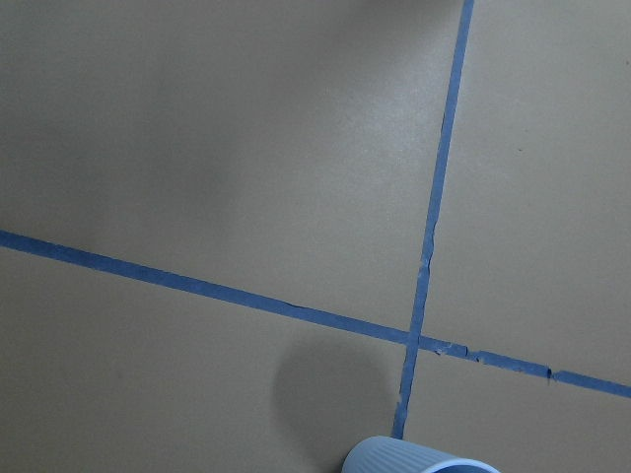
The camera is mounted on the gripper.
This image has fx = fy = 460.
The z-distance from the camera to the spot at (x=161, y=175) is 32.0 centimetres.
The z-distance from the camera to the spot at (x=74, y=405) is 28.3 centimetres.
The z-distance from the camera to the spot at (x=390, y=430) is 33.5 centimetres.
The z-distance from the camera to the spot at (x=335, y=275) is 34.3 centimetres.
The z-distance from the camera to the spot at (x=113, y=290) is 30.0 centimetres.
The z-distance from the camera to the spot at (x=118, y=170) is 31.3 centimetres.
